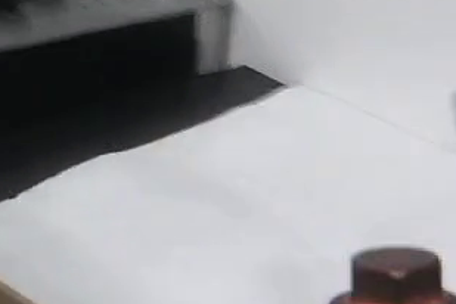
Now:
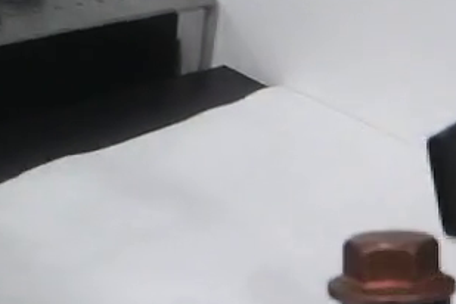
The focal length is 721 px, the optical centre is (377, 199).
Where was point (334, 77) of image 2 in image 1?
[352, 76]
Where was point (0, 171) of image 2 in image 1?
[38, 171]
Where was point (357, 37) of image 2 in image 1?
[377, 37]
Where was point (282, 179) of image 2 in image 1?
[310, 176]
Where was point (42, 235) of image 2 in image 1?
[87, 233]
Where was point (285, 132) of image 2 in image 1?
[308, 130]
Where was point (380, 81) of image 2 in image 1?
[398, 80]
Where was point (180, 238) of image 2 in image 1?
[220, 235]
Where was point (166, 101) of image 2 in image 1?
[188, 100]
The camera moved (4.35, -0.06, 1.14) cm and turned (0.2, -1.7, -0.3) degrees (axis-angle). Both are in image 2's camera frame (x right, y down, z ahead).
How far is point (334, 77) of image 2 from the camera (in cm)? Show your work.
Match in image 1: (352, 76)
Lens distortion: small
Corrected for the turn = (352, 76) rotated by (-0.2, 1.7, 0.3) degrees = (374, 79)
Shift in x = 374 - 334 = 40 px
Pixels from centre = 374 - 377 = -3 px
Depth = (focal length * move right - pixels from centre * move ahead) / shift = (721 * 4.35 - (-3) * 1.14) / 40 = (3136.35 - (-3.42)) / 40 = 3139.77 / 40 = 78.5 cm
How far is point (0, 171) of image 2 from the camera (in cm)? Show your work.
Match in image 1: (38, 171)
Lens distortion: too large to triangulate
Estimated depth ≈ 56.0 cm
